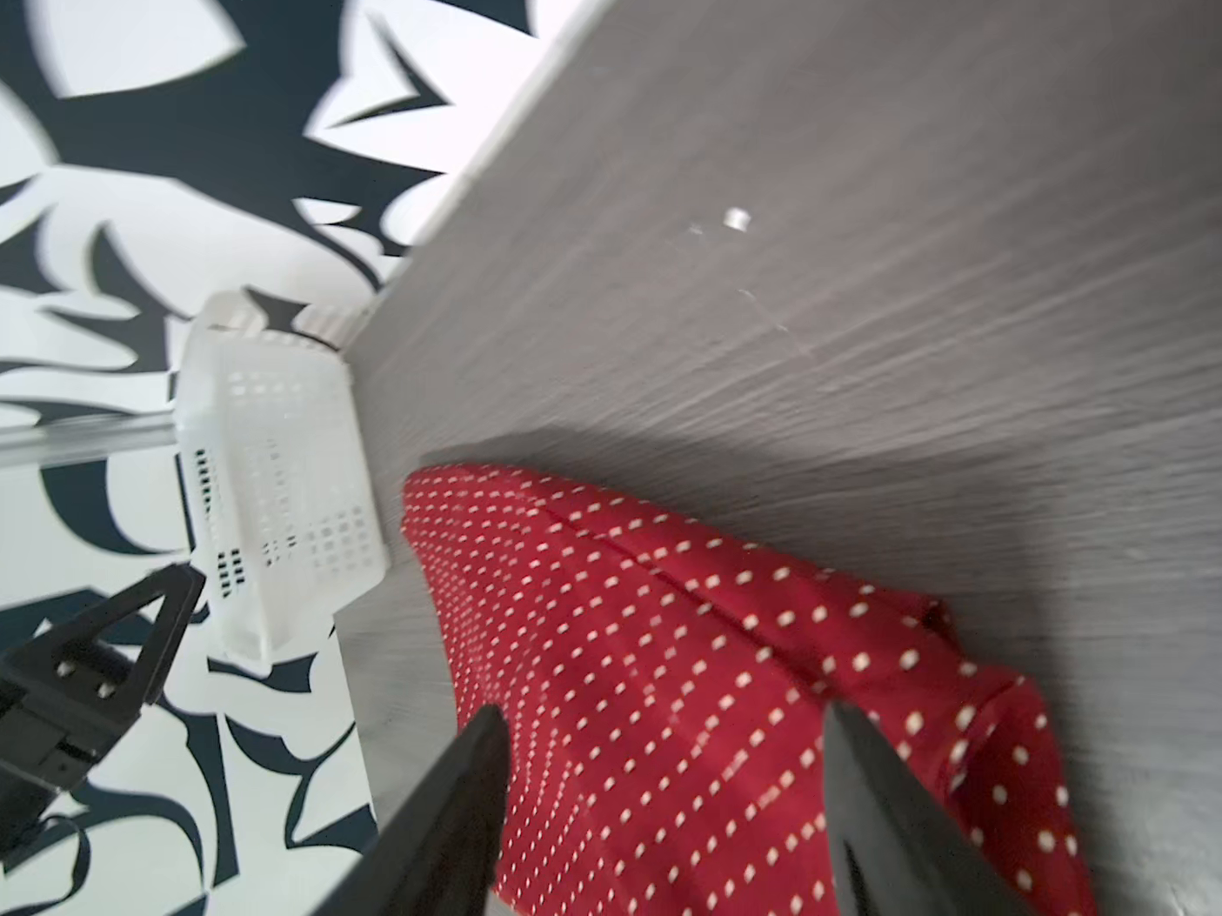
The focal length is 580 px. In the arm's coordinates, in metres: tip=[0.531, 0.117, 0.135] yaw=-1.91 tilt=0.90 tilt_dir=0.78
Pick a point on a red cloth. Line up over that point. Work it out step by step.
Red cloth: pixel (662, 649)
Spot straight below the gripper: (949, 553)
Offset right in the image: about -0.088 m
Offset up in the image: about -0.050 m
Image right, in the arm's axes = (cos(yaw), sin(yaw)) = (cos(-1.91), sin(-1.91)) = (-0.333, -0.943)
Image up, in the arm's axes = (-sin(yaw), cos(yaw)) = (0.943, -0.333)
Move = offset right * image right + offset up * image up = -0.088 * (-0.333, -0.943) + (-0.050) * (0.943, -0.333) = (-0.018, 0.100) m
New position = tip + move = (0.531, 0.117) + (-0.018, 0.100) = (0.513, 0.217) m
Length of the move = sqrt((-0.018)^2 + 0.100^2) = 0.102 m
Lined up to begin with (within 0.02 m)? 0.102 >= 0.02, so no
